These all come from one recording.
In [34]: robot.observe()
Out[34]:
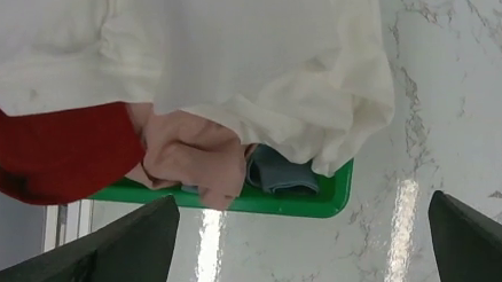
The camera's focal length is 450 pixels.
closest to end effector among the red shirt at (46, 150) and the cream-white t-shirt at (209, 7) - the cream-white t-shirt
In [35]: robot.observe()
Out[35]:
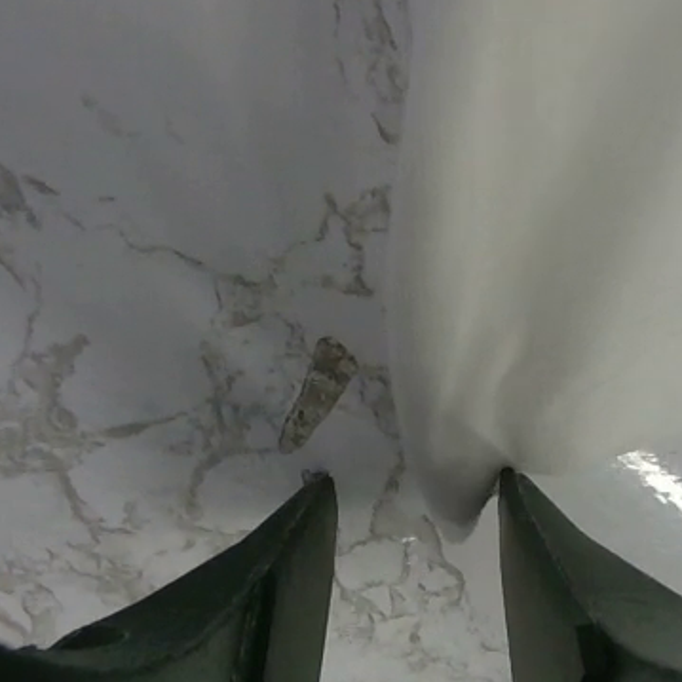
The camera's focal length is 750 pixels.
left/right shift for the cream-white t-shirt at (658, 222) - right: 41mm
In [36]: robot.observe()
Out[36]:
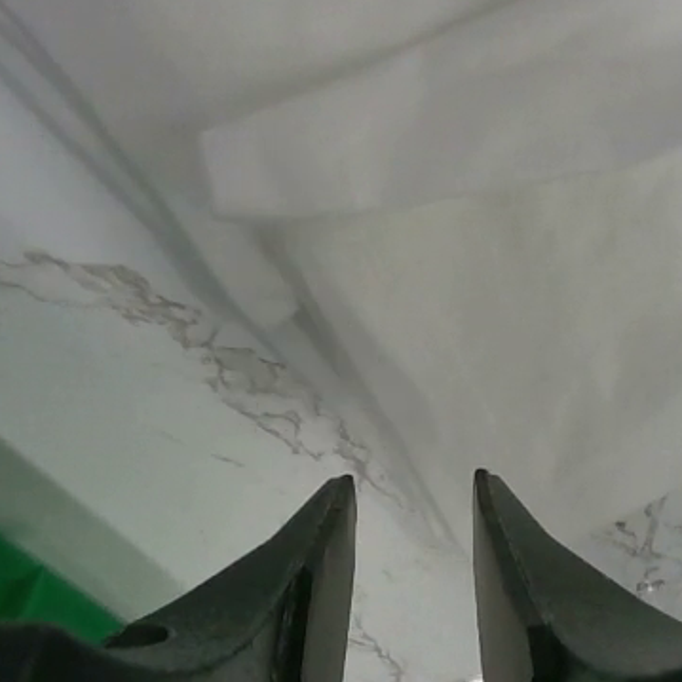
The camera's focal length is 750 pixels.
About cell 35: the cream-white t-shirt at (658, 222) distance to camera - 122mm
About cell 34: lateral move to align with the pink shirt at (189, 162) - left: 74mm
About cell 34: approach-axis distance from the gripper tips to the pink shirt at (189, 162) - 100mm
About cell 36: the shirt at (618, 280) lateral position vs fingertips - right: 45mm
